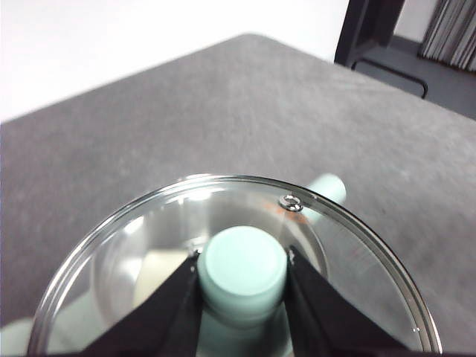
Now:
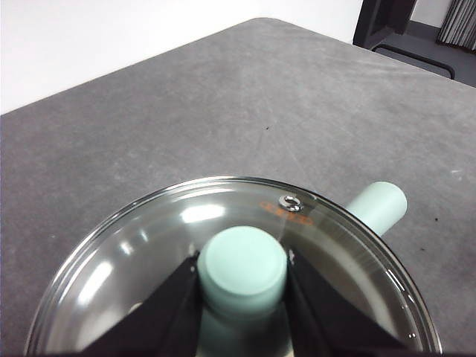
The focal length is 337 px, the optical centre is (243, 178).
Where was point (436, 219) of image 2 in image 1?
[383, 212]
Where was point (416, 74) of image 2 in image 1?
[382, 90]
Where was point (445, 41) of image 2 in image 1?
[425, 55]
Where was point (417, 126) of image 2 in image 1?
[377, 135]
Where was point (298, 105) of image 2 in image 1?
[277, 115]
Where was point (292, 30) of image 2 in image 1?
[276, 46]
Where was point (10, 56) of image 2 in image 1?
[31, 66]
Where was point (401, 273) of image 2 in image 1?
moved
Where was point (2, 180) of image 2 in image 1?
[25, 171]
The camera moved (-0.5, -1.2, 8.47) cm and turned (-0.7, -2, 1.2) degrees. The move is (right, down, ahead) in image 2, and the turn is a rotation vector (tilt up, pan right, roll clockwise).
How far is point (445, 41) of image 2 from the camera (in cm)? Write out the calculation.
Match in image 1: (425, 55)
Lens distortion: small
Corrected for the turn = (425, 55) rotated by (0.7, 2, -1.2) degrees = (439, 44)
Parallax in x = 439 - 445 = -6 px, too small to triangulate
Depth ≈ 285.2 cm
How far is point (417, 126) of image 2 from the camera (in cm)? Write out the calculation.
Match in image 1: (377, 135)
Lens distortion: small
Corrected for the turn = (377, 135) rotated by (0.7, 2, -1.2) degrees = (390, 127)
Parallax in x = 390 - 417 = -27 px
Pixels from centre = 390 - 243 = 147 px
Depth = (focal length * move right - pixels from centre * move ahead) / parallax = (337 * (-0.5) - 147 * 8.47) / (-27) = (-168.5 - 1245.09) / (-27) = -1413.59 / (-27) = 52.4 cm
